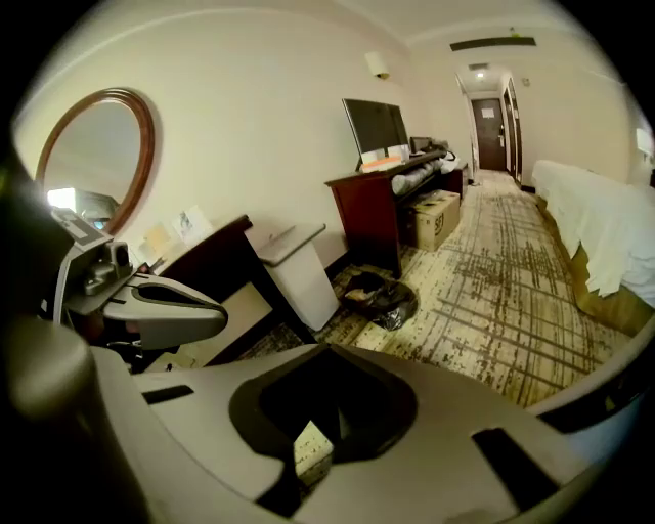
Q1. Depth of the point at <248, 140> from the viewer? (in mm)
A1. That's 613 millimetres.

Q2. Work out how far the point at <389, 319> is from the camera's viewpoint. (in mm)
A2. 731 millimetres, roughly.

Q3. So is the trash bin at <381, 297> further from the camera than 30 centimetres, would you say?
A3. Yep.

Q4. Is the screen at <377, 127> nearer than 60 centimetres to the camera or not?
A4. Nope.

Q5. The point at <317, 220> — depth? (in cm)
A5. I'd estimate 99.7 centimetres.

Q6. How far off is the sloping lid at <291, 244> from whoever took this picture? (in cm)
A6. 62.2 centimetres.

